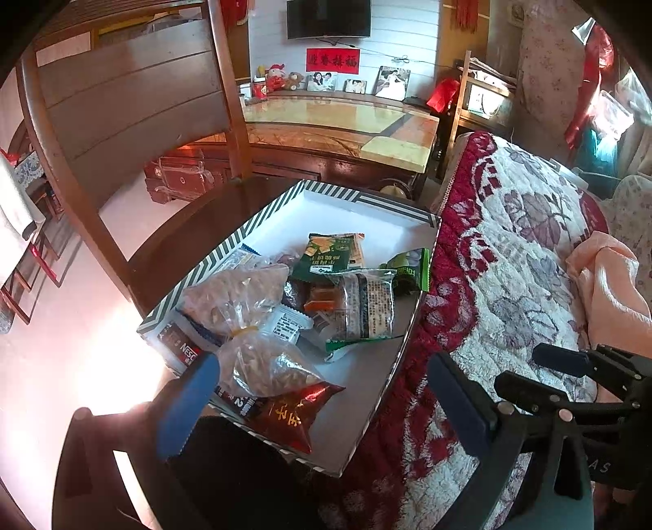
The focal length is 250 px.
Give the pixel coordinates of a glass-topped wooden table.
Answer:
(346, 122)

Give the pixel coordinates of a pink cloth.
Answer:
[606, 281]

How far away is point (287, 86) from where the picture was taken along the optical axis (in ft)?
5.628

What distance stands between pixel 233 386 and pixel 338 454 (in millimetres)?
97

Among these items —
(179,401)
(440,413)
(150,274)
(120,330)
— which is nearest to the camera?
(179,401)

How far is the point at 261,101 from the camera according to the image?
44.38 inches

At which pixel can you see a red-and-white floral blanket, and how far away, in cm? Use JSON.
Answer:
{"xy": [509, 261], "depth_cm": 32.3}

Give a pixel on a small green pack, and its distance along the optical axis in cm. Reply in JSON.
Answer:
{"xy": [409, 267], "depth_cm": 23.8}

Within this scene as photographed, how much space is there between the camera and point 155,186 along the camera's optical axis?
1.113 metres

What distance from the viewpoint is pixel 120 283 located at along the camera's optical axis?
28.7 centimetres

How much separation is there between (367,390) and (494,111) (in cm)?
158.0

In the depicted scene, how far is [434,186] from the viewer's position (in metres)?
1.254

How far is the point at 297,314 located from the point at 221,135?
2.521 feet

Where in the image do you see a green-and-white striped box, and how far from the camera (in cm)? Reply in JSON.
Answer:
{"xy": [368, 202], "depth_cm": 34.9}

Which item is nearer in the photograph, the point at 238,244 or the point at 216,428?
the point at 216,428

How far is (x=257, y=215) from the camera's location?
0.313 metres

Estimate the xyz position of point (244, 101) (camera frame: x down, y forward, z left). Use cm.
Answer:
(-95.6, 103.4, 41.5)

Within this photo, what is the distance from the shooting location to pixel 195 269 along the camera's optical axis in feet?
0.811

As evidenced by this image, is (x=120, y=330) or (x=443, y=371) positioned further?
(x=120, y=330)

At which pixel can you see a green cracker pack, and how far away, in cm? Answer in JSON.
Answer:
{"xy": [330, 253], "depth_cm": 25.3}

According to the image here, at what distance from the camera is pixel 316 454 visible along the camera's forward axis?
16.0 centimetres

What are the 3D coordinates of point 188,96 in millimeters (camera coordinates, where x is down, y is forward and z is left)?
(-304, 284, 222)

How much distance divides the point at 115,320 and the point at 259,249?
0.905 meters
